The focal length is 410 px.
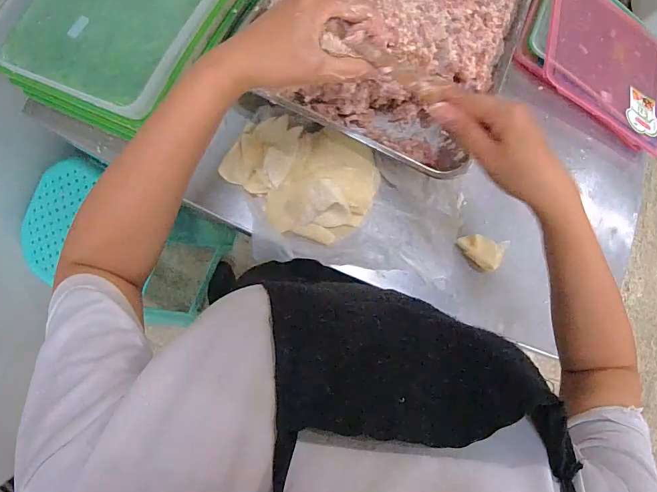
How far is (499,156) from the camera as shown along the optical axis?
0.292 metres

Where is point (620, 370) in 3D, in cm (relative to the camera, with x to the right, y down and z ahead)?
(27.9, 12.9, 31.4)

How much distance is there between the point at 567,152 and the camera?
0.557 metres

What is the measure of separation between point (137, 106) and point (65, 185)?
0.527 m

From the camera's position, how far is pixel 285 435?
0.193 m

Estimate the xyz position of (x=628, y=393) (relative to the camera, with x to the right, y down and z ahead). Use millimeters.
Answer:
(273, 146, 291)

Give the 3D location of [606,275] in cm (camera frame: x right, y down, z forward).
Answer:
(23.9, 2.9, 29.8)

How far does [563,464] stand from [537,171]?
0.708 feet

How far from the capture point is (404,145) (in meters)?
0.509

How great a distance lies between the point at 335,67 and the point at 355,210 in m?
0.260

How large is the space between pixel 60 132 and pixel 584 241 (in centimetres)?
68.0

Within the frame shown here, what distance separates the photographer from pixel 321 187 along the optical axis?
1.590 ft

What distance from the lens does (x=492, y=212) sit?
55.2 cm

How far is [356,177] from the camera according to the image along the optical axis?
511 millimetres

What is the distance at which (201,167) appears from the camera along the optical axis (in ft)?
1.682

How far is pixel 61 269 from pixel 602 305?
1.498 feet

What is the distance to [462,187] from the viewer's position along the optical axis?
0.546 meters
